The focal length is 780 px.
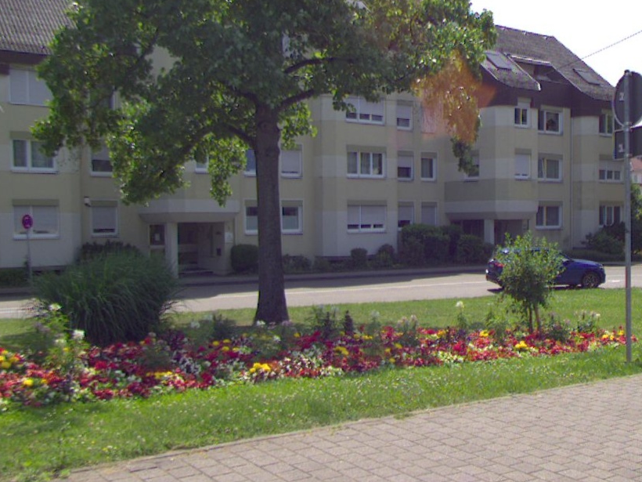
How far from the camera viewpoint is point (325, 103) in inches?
1531

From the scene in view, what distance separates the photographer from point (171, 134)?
17532 mm

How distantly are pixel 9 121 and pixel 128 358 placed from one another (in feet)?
92.4

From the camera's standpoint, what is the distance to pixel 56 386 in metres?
6.37

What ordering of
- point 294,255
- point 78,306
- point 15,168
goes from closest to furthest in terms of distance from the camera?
point 78,306, point 15,168, point 294,255

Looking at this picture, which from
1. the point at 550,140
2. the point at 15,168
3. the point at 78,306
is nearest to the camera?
the point at 78,306

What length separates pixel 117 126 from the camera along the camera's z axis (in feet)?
59.7

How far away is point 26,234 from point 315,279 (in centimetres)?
1223

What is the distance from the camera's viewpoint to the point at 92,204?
36.7m

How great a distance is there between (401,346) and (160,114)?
368 inches

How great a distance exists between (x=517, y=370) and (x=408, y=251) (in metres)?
31.6

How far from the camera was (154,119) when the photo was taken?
16307mm

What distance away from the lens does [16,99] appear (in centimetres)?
3363

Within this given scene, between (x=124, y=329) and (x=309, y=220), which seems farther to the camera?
(x=309, y=220)

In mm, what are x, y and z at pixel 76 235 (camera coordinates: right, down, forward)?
(-10572, -205, 35239)

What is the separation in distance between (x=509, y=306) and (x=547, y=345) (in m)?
1.21

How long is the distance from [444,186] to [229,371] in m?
38.3

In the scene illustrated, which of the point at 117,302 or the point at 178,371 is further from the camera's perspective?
the point at 117,302

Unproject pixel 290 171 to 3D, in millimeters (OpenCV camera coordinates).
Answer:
(-1413, -3343, 39152)

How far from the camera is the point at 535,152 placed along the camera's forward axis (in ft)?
138

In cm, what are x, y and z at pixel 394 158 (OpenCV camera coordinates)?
(392, -416, 4089)

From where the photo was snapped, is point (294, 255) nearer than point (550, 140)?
Yes

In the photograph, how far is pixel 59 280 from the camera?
10.3m
